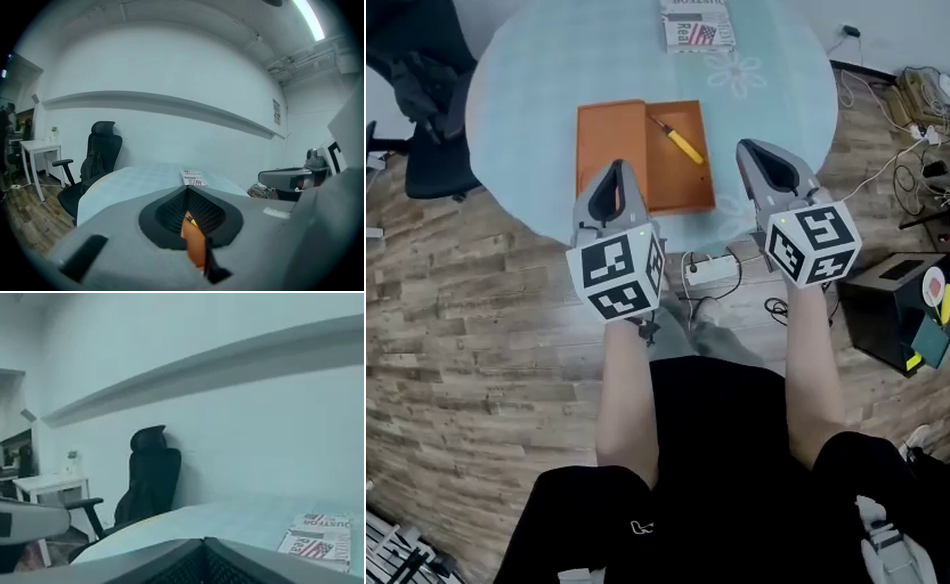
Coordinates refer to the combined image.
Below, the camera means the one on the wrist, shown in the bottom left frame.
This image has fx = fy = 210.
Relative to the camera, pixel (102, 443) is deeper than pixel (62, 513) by 1.7 metres.
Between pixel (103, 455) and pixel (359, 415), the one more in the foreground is pixel (359, 415).
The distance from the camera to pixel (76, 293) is 1.9 metres.
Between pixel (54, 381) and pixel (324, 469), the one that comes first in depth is pixel (324, 469).
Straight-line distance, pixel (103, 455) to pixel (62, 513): 1.8 metres.
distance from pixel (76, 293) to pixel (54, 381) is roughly 1.0 metres
